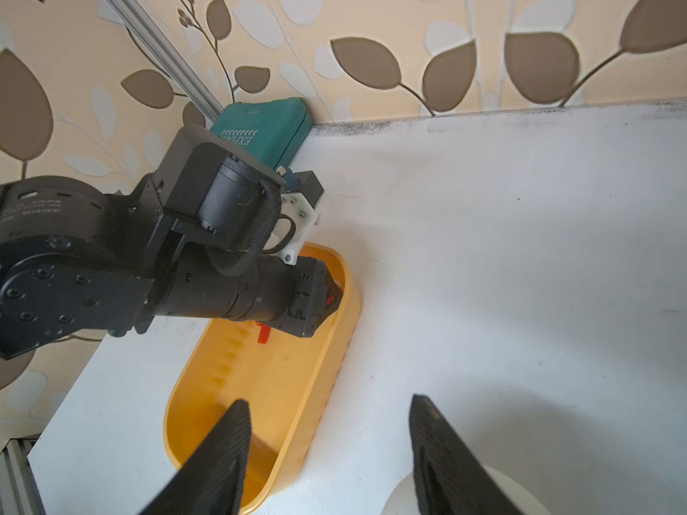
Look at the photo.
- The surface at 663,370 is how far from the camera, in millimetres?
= 228
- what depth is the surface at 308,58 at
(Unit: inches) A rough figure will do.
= 18
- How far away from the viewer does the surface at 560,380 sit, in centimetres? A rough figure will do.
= 25
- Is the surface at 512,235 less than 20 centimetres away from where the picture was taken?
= no
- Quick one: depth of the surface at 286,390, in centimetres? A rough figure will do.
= 33
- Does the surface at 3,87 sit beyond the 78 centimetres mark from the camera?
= no
